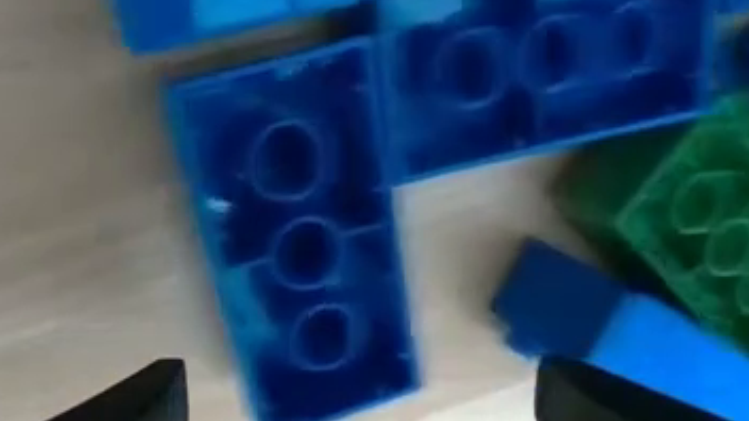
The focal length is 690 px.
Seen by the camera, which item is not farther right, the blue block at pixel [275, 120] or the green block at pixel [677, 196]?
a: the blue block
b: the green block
a
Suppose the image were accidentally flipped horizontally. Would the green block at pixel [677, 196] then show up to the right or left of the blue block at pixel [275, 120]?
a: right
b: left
b
